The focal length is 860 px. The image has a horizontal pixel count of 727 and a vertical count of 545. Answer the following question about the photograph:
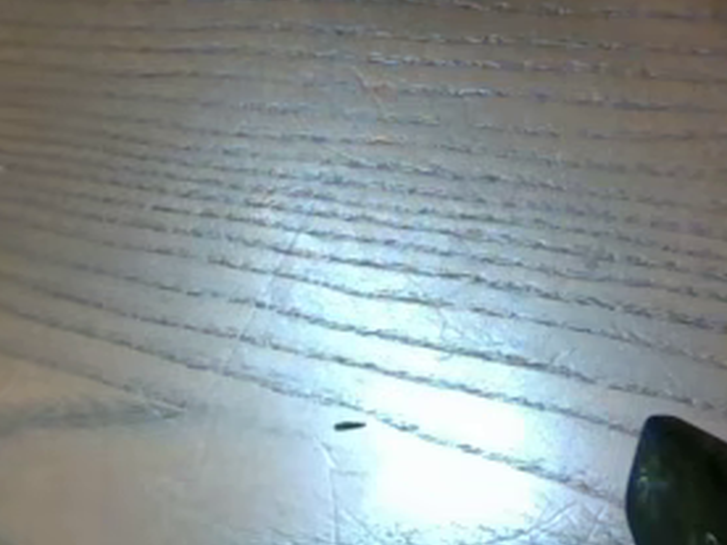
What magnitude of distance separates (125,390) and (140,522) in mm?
39

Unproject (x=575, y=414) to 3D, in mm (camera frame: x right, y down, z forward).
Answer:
(40, 27, 182)

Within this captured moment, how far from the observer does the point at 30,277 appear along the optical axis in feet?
0.658

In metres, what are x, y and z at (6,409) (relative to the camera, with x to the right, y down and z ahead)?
(-0.095, 0.037, 0.219)

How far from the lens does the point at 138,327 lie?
0.199 meters

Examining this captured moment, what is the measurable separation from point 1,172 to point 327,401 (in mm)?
93

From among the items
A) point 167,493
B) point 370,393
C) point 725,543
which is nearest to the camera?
point 725,543

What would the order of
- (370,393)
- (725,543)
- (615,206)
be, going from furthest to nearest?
(370,393) → (615,206) → (725,543)

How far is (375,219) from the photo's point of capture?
175 millimetres

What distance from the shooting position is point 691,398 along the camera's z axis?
0.176m

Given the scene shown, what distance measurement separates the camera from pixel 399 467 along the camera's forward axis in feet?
0.644

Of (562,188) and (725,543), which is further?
(562,188)

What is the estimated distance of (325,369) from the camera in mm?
191

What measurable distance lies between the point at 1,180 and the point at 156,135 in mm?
45

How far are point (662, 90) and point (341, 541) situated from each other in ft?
0.395

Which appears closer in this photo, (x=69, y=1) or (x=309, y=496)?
(x=69, y=1)

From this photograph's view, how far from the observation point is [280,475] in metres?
0.205

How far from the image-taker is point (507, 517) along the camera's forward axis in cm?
19.5

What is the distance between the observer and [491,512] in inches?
7.69

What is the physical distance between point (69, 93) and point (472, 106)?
86 mm

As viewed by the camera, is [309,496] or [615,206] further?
[309,496]

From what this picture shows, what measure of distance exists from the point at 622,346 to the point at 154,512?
0.395ft

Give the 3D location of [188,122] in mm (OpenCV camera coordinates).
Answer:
(-37, -31, 176)
